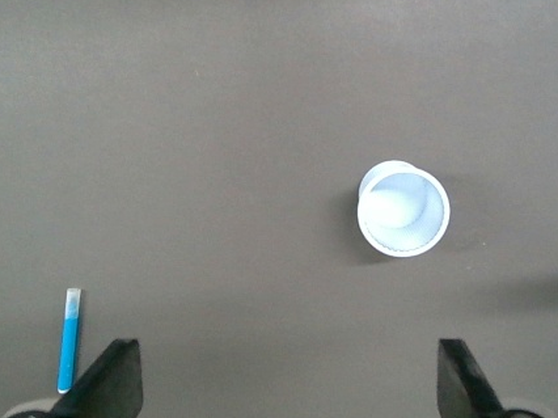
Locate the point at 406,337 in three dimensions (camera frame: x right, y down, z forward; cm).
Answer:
(15.6, 15.6, 61.8)

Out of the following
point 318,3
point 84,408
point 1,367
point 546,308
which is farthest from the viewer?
point 1,367

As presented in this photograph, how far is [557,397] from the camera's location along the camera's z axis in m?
0.615

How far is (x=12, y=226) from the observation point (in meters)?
0.635

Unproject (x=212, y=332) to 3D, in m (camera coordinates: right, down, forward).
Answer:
(-0.080, 0.150, 0.638)

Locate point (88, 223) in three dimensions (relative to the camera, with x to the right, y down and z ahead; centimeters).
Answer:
(-22.8, 1.7, 62.6)

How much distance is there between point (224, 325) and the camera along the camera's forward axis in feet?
2.083

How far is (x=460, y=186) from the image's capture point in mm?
579

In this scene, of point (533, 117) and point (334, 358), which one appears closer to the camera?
point (533, 117)

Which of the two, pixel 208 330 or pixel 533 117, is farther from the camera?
pixel 208 330

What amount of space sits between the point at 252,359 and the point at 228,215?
0.183 meters

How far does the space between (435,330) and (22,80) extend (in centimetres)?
57.3

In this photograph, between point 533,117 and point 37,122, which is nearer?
point 533,117

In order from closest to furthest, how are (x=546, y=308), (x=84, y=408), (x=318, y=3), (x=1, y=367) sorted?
1. (x=84, y=408)
2. (x=318, y=3)
3. (x=546, y=308)
4. (x=1, y=367)

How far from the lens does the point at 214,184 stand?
60.4 cm

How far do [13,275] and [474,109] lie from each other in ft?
1.934

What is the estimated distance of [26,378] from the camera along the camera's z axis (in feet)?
2.200

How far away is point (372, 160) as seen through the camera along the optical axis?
583mm

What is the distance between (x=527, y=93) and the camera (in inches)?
21.80

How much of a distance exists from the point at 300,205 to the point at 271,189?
0.039 meters

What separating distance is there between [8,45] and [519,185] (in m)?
0.617

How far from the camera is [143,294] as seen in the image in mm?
637

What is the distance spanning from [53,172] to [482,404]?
0.601 metres
